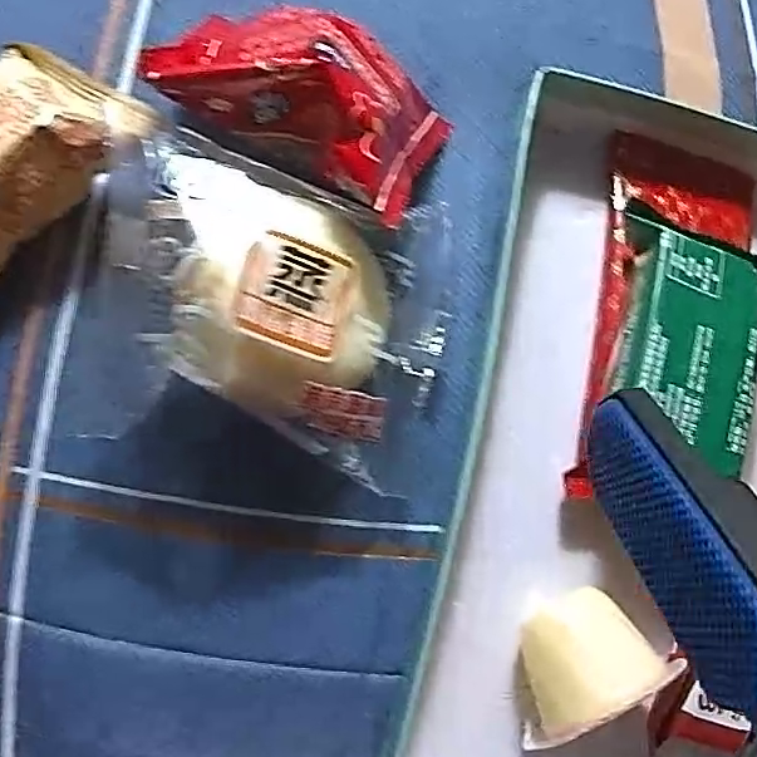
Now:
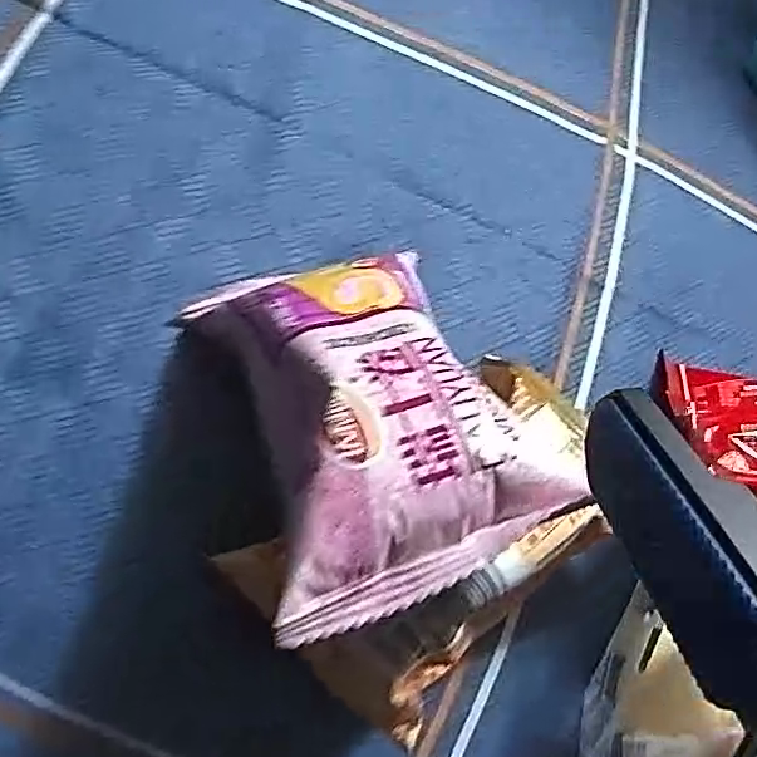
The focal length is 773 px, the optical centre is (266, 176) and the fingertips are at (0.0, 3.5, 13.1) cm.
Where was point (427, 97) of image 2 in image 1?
out of view
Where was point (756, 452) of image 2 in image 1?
[258, 61]
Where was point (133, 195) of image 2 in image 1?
out of view
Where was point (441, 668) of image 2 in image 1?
out of view
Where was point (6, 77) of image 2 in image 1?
out of view
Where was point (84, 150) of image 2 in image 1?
out of view
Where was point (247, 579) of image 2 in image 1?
out of view
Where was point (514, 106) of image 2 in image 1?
out of view
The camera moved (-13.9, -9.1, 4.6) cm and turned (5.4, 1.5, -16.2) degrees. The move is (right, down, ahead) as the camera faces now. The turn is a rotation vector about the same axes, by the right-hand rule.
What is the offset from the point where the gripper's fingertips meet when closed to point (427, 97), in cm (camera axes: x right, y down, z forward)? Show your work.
Same point in image 1: out of view, so can't triangulate
Depth by eye ≈ 25.1 cm
Right of the camera = (x - centre x) · depth / focal length = (427 - 266) · 25.1 / 773 = 5.2 cm
Down from the camera = (y - centre y) · depth / focal length = (97 - 176) · 25.1 / 773 = -2.6 cm
Offset = (right, down, depth) - fingertips = (5.2, -2.6, 25.1) - (0.0, 3.5, 13.1) = (5.2, -6.1, 12.0) cm
Is that point where the fingertips would close? no
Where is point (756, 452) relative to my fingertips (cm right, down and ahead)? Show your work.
Same point in image 1: (258, 61)
Lens distortion: too large to triangulate
Depth by eye ≈ 17.0 cm
Right of the camera ≈ 13.4 cm
Down from the camera ≈ 7.5 cm
Offset = (right, down, depth) - fingertips = (13.4, 7.5, 17.0) - (0.0, 3.5, 13.1) = (13.4, 4.0, 3.9) cm
Is that point where the fingertips would close? no
